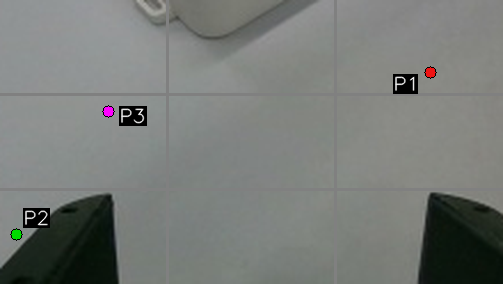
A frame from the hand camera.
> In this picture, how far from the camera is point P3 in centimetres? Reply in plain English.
The camera is 18.6 centimetres from point P3.
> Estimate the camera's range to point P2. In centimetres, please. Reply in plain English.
It's roughly 15.9 centimetres from the lens.
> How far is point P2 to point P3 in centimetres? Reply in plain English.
It's about 5.5 centimetres.
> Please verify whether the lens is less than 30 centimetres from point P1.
yes
